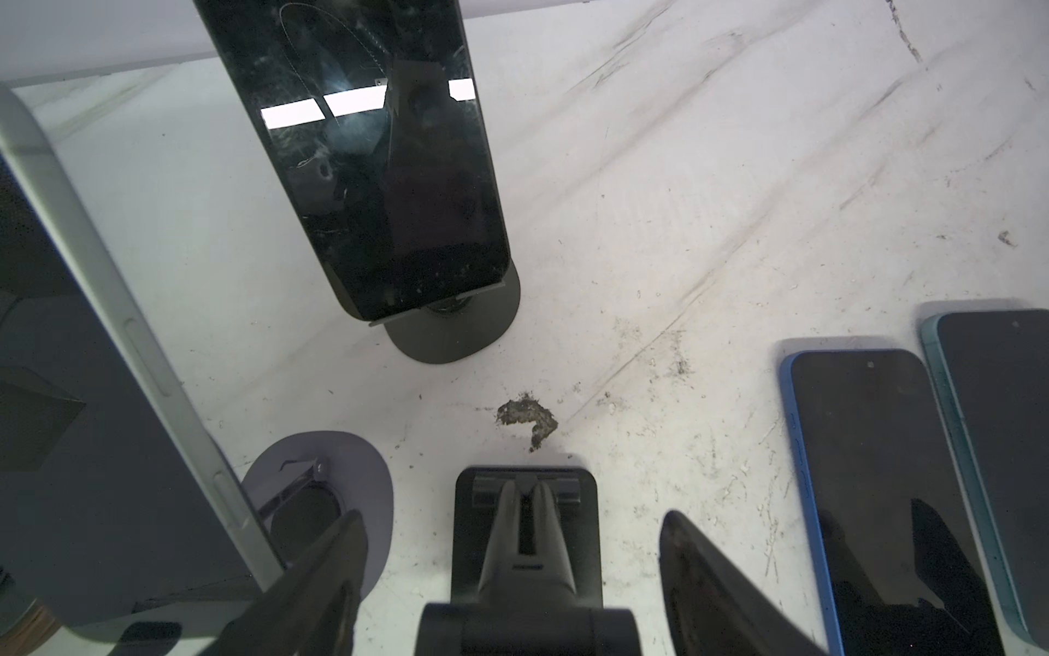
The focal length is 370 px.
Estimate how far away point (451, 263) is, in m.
0.148
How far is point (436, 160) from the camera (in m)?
0.131
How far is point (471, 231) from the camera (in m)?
0.145
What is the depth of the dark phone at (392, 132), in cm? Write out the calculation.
Physical span ≈ 7.0 cm
Edges: (272, 163), (480, 111)
Span in pixels = sqrt((480 - 272)^2 + (163 - 111)^2) = 214 px
Depth = focal length * physical span / span in pixels = 370 * 7.0 / 214 = 12.1 cm
